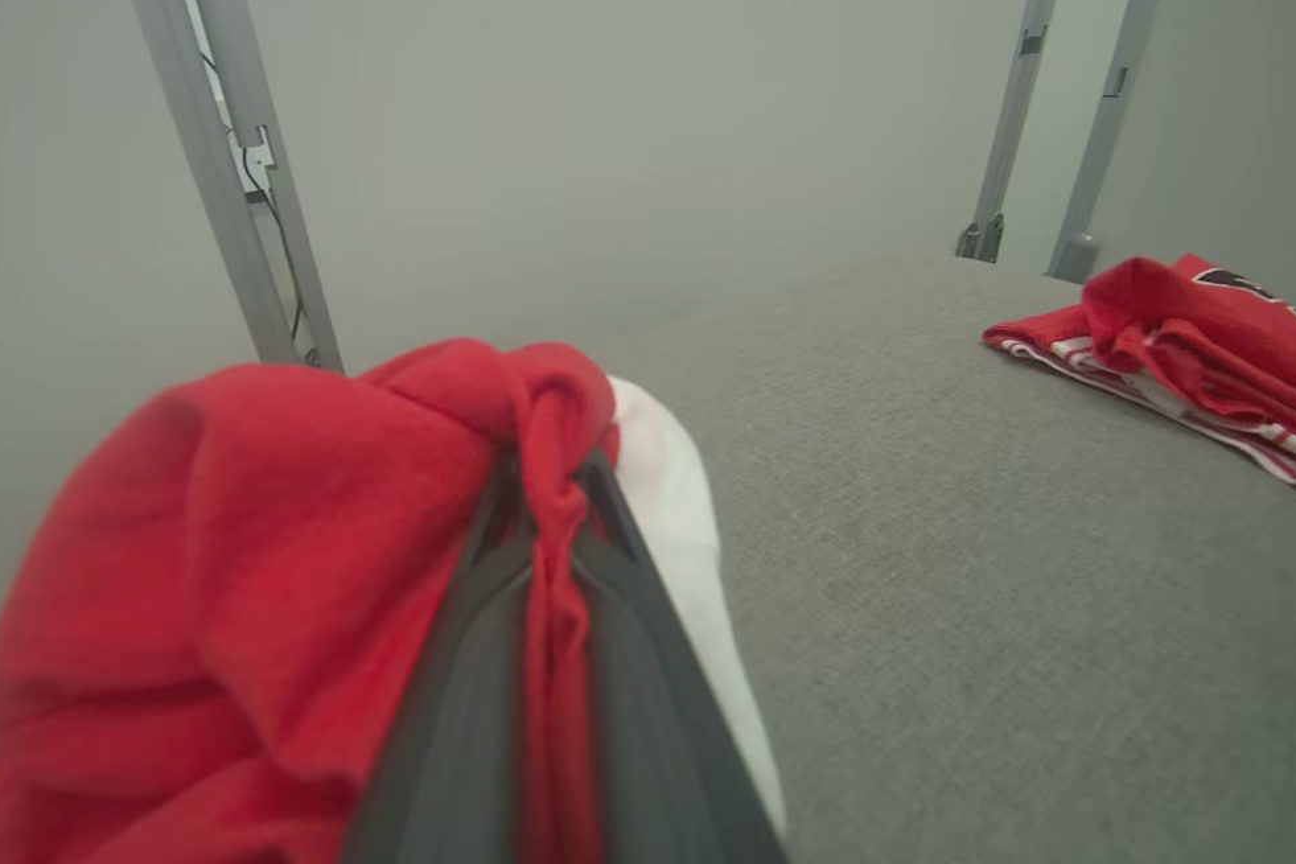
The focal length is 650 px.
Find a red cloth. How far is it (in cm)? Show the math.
Pixel: (1177, 337)
Edge pixels: (1195, 427), (1260, 287)
Size in pixels = √((1260 − 1195)² + (427 − 287)²) = 154 px
Physical size ≈ 7.5 cm
Distance = focal length × physical size / size in pixels = 650 × 7.5 / 154 = 31.7 cm
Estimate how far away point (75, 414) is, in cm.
53.4
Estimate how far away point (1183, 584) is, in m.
0.229
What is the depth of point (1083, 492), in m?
0.271
